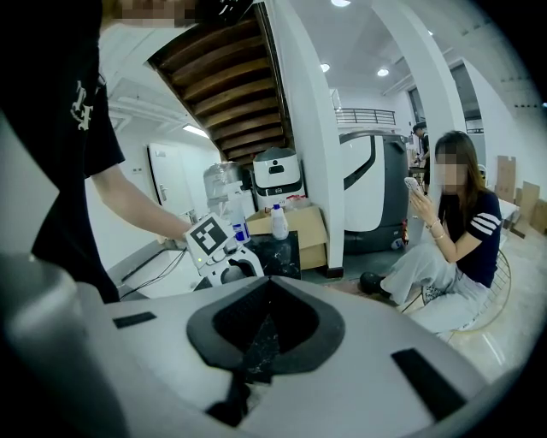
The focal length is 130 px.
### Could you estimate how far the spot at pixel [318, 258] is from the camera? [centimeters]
92.4 cm.

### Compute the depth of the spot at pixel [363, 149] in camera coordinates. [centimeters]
79.1 cm.

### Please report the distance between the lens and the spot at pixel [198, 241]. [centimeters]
21.2 cm.

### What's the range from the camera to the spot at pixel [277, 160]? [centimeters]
130.6 cm.

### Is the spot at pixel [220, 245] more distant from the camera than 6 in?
Yes.

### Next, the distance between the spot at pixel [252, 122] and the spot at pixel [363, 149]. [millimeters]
1715 mm.

